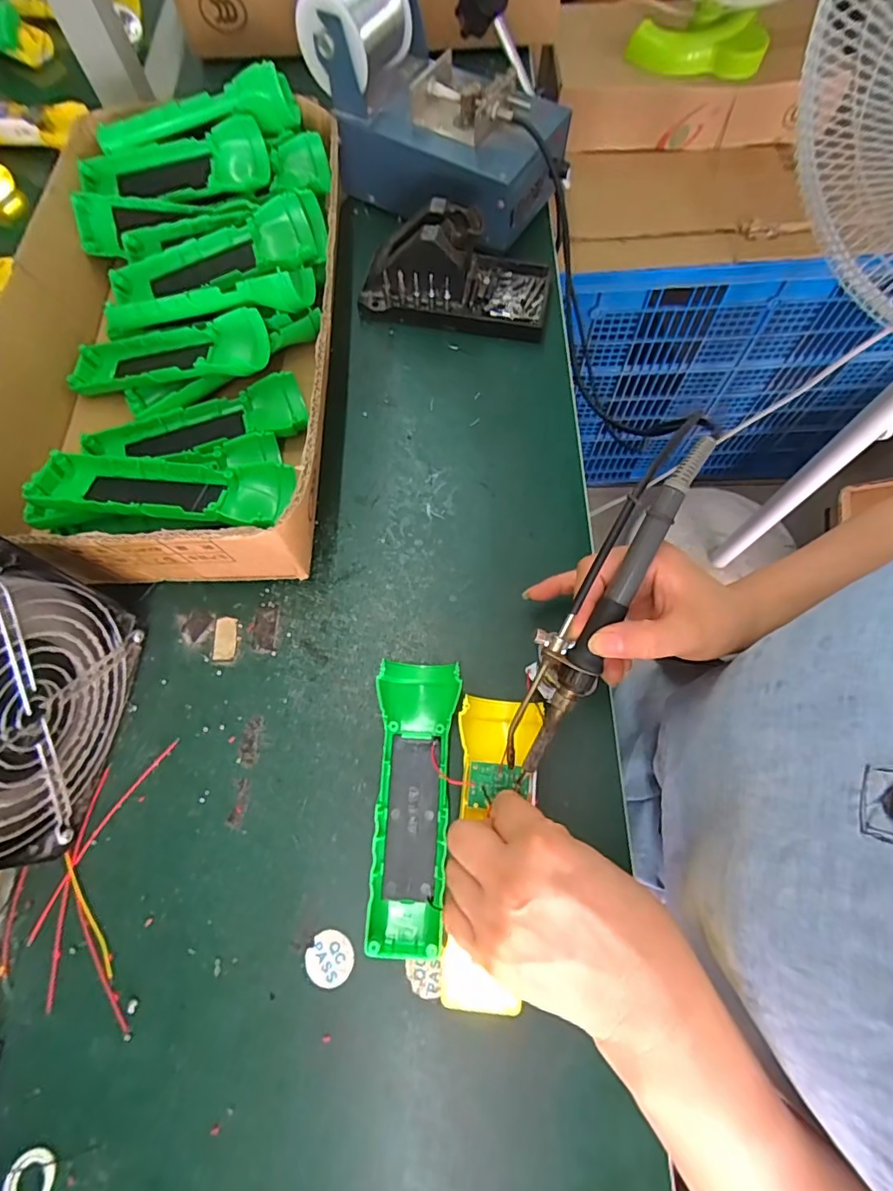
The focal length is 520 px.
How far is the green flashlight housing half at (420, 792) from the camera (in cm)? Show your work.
Edges: (418, 664), (405, 961)
Actual size ≈ 18.0 cm
Size in the image = √((418 - 405)² + (961 - 664)²) = 297 px
Depth = focal length × actual size / size in the image = 520 × 18.0 / 297 = 31.5 cm
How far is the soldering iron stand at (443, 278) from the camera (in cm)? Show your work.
Edges: (373, 258), (550, 286)
Actual size ≈ 15.0 cm
Size in the image = √((550 - 373)² + (286 - 258)²) = 179 px
Depth = focal length × actual size / size in the image = 520 × 15.0 / 179 = 43.6 cm
